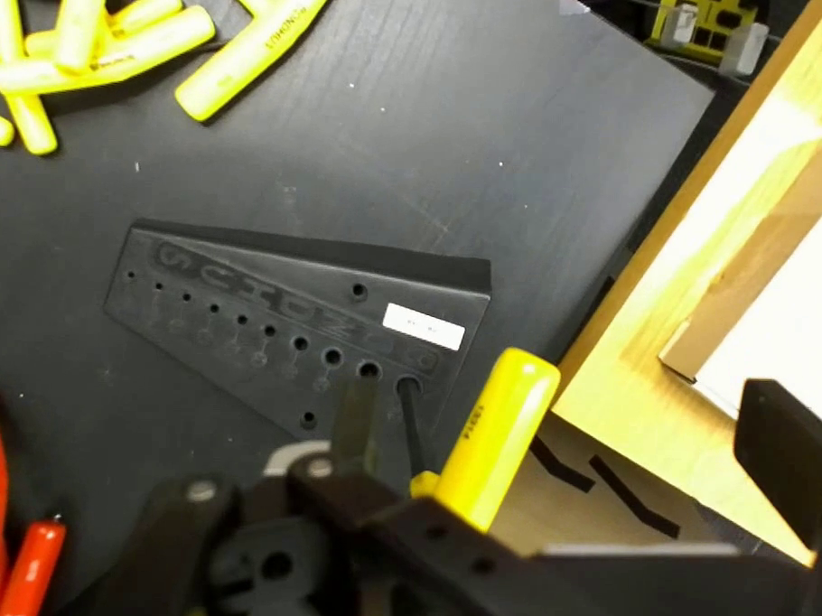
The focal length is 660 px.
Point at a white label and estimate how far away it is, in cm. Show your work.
Position in the image: (424, 327)
Opposite edges: (385, 314), (462, 340)
Span in the image = √((462 - 385)² + (340 - 314)²) = 81 px
True span ≈ 4.4 cm
Depth = focal length × true span / span in the image = 660 × 4.4 / 81 = 35.9 cm
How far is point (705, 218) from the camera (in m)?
0.38
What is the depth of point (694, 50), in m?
1.13
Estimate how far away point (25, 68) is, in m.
0.31
